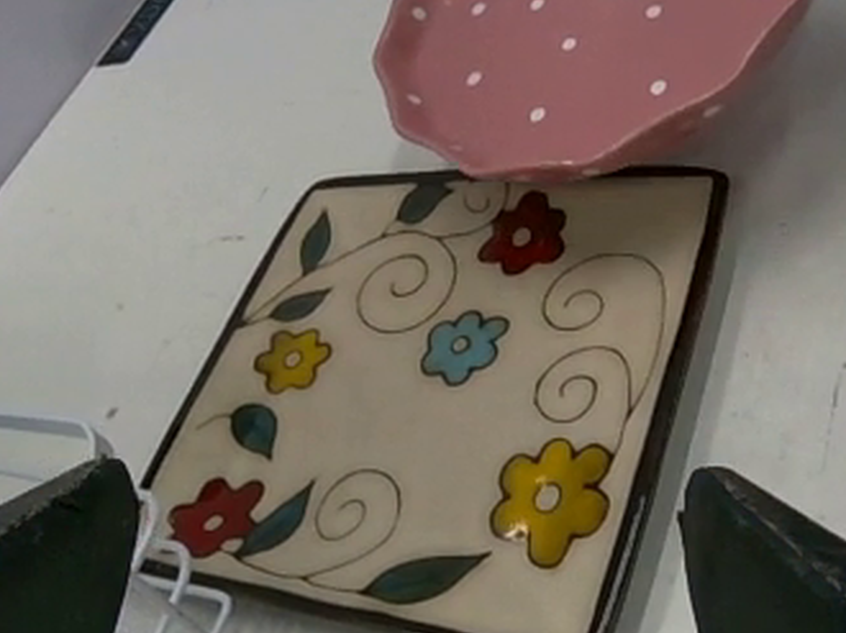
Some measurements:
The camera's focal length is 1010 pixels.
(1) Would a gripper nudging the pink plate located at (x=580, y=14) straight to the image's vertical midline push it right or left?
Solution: left
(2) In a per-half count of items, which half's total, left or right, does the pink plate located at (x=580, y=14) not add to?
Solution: left
